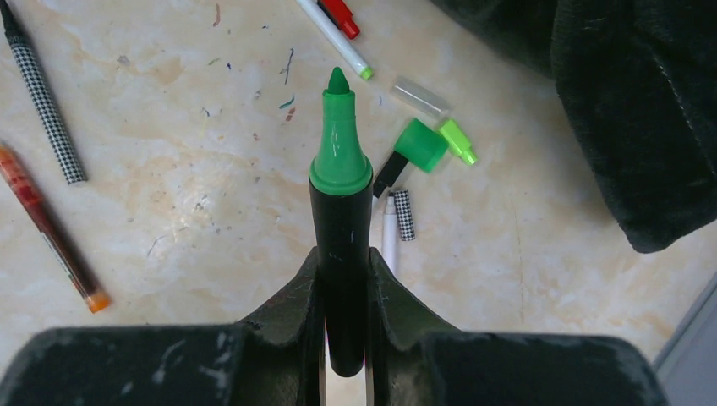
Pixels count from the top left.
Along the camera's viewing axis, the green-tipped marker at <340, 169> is 0.087 metres out.
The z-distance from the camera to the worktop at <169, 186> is 0.237 metres.
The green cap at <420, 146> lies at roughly 0.249 metres from the camera.
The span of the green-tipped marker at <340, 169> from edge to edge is 0.015 metres.
